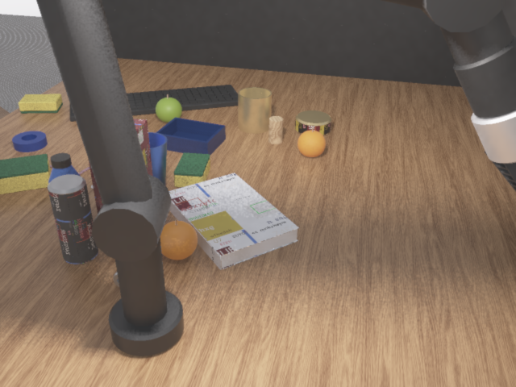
- the depth at point (474, 343) in meters? No need to be exact. Just the number.
= 0.67
- Give me the direct distance from point (474, 343) to the mug @ (254, 110). In meters, please. No need to be exact. Just the number.
= 0.70
- Tell me the distance from the viewpoint to the mug @ (254, 110). In meters, please. No need to be exact. Just the number.
= 1.19
- Depth estimate for the book @ (231, 219), please. In meters, please. No need to be exact. Just the number.
= 0.86
- Straight-line distance, the can @ (72, 218) to point (460, 78) in meters? No need to be exact. Just the number.
= 0.55
- Am I right that the can @ (72, 218) is closer to the camera than the tray @ (194, 133), or not? Write 1 for yes and 0 for no.
= 1
- What's nearer the camera in this picture, point (226, 97) or point (44, 86)?
= point (226, 97)
